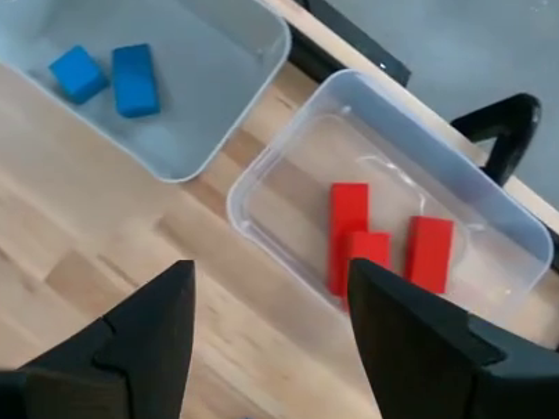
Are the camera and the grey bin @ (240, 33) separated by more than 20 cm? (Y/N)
Y
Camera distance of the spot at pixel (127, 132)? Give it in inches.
14.3
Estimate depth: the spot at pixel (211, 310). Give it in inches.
14.5
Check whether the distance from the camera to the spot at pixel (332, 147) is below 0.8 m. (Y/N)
Y
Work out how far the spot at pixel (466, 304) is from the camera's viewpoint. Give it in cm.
39.7
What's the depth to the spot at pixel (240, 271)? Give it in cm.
37.3
